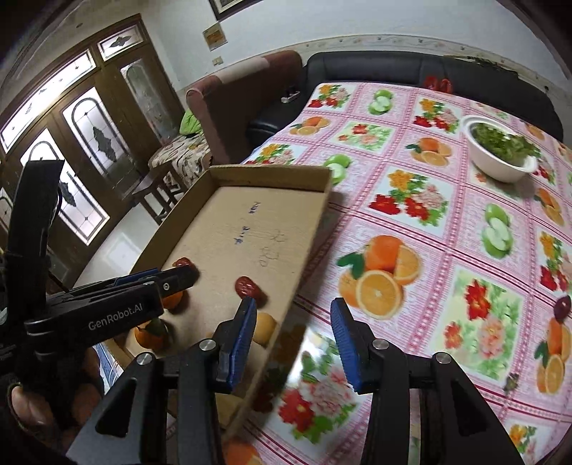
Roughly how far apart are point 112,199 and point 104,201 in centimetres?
12.1

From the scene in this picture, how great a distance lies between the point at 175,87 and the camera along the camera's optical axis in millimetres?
2195

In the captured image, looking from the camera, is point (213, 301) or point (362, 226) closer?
point (213, 301)

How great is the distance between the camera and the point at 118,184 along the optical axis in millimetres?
2148

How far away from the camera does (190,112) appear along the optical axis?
2002mm

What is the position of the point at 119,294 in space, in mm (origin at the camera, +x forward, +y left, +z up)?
(79, 82, -23)

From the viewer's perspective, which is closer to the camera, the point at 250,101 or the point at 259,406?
the point at 259,406

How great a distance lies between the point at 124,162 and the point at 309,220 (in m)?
3.068

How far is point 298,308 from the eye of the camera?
19.8cm

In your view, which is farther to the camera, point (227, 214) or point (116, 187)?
point (116, 187)

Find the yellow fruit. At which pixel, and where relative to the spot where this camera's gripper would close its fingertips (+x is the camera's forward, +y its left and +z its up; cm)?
(265, 328), offset (4.0, 2.2, -2.9)

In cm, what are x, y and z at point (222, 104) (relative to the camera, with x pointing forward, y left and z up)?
(104.5, 40.8, 82.9)

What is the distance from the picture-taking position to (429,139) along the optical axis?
299mm

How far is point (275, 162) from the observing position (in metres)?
0.358

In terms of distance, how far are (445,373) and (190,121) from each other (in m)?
2.675

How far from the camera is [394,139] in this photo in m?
0.321

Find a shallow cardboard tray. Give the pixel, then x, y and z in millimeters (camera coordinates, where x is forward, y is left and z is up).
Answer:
[307, 250], at (188, -13, -4)

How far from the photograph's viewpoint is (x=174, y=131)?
2.575 meters

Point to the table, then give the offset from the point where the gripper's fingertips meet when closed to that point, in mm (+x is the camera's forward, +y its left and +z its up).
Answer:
[447,222], offset (77, -177, 64)

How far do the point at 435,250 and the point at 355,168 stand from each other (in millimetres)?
166
